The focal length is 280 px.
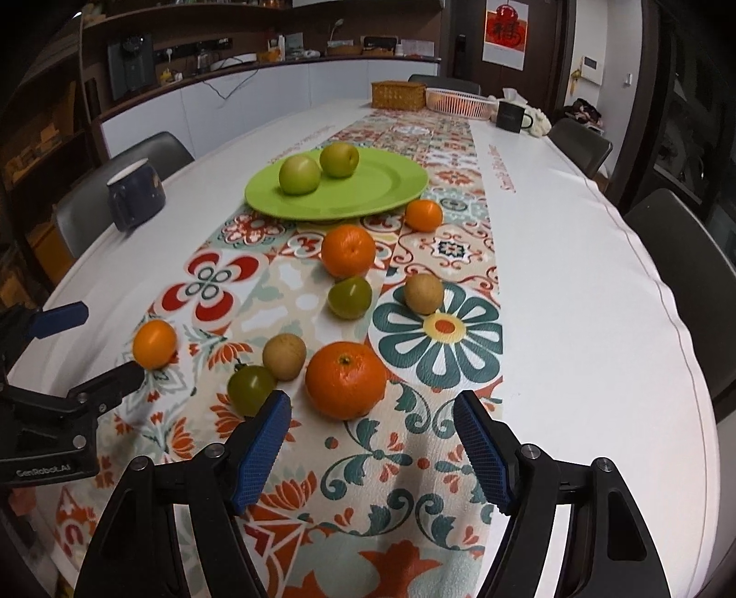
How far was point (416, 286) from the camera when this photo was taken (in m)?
0.180

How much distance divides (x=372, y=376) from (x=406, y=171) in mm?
284

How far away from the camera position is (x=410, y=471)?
0.130 meters

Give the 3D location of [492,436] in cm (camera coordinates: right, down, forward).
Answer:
(3.9, 3.9, 8.1)

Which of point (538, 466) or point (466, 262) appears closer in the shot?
point (538, 466)

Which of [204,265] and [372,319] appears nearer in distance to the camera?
[372,319]

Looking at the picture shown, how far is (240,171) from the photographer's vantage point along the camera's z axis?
386 mm

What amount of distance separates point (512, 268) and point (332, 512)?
9.19 inches

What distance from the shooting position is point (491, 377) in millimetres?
164

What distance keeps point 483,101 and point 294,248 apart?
2.850ft

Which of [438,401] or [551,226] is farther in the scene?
[551,226]

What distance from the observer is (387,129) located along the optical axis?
1.747 ft

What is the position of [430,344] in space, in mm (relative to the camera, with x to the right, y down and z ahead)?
(37, 18, 178)

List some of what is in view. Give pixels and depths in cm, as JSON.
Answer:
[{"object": "green fruit", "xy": [250, 389], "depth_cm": 13.5}, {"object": "lone orange", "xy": [154, 344], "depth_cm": 14.8}, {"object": "green plate", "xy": [368, 193], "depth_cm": 29.9}, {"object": "pink basket", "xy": [455, 102], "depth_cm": 68.6}, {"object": "wicker box", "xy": [398, 94], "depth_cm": 69.6}, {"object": "large orange", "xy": [346, 380], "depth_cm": 13.0}]

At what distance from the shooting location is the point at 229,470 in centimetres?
6.5

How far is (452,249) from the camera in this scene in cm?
24.4

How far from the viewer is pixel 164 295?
20.9cm

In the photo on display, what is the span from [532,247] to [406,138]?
0.376 metres
